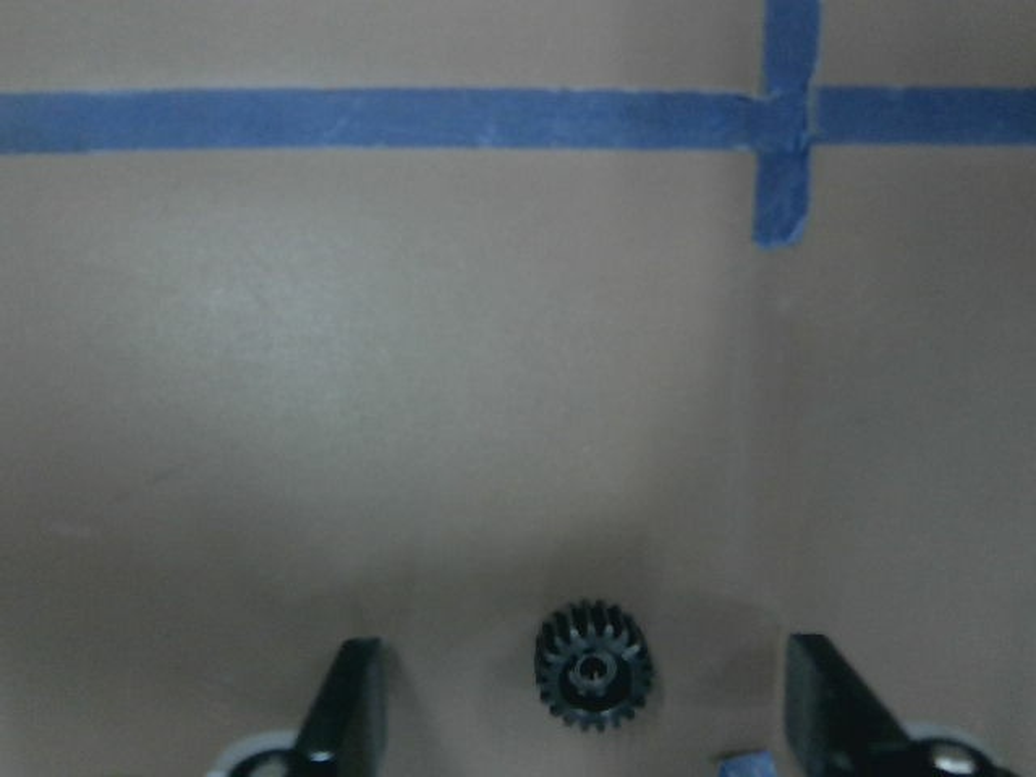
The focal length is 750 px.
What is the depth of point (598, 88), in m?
0.129
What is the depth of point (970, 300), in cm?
13.8
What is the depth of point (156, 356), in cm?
13.5
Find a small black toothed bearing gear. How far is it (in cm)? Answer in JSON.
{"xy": [594, 672], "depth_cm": 14.4}
